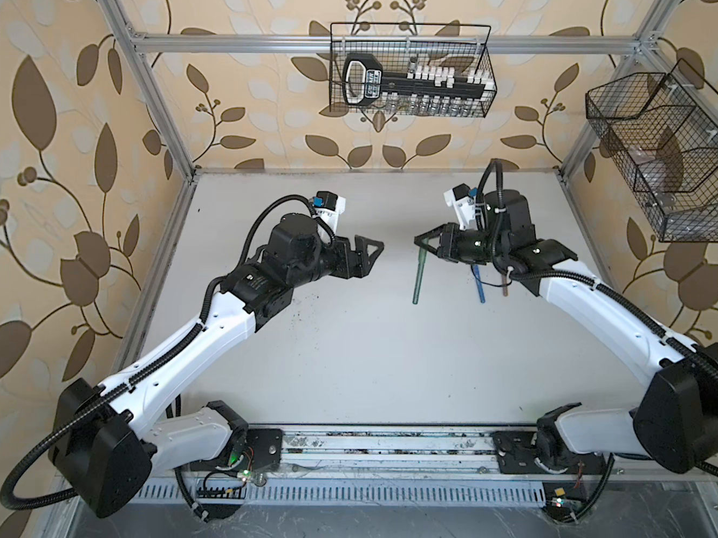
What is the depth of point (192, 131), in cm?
115.4
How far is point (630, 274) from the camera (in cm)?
98.2
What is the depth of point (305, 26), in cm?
91.6
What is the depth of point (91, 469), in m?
0.392
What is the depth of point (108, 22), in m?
0.879
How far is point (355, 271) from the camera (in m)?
0.672
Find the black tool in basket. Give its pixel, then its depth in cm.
(366, 81), 84.7 cm
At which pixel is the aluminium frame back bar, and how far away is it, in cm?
(141, 43), 93.0 cm
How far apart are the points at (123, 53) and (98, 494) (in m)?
0.900
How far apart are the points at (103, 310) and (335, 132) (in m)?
0.718
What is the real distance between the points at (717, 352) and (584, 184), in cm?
84.8
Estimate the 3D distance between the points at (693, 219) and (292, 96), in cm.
87.7
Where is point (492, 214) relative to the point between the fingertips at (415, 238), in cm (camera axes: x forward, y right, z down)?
-16.8, 9.8, -5.0
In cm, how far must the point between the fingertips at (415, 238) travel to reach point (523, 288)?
24.6
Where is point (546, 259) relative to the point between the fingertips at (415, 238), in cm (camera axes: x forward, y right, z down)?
-22.4, 15.8, 1.6
